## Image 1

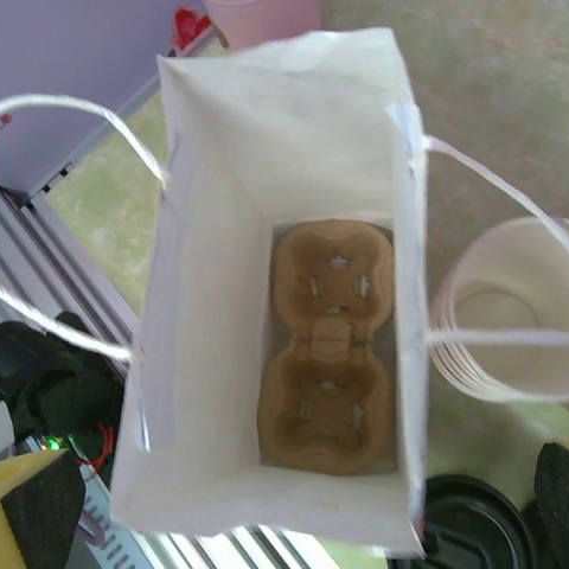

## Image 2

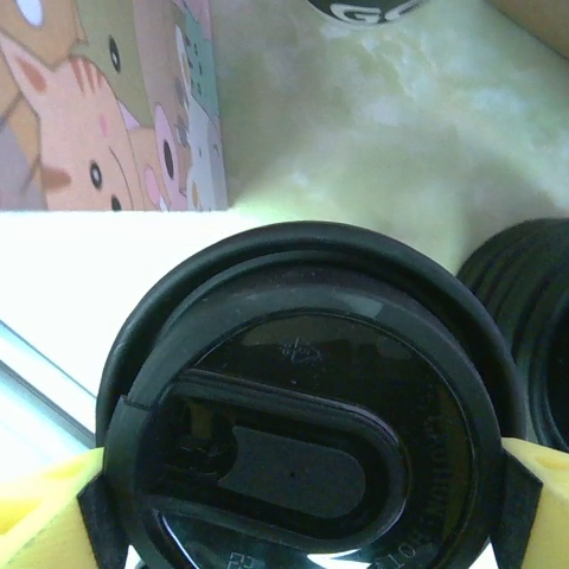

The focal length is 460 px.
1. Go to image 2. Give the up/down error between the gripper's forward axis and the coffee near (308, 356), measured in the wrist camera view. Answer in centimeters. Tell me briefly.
Target offset 2.7 centimeters up.
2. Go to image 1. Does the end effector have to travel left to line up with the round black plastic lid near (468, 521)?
No.
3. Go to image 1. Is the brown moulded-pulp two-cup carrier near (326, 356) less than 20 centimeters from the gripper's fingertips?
No.
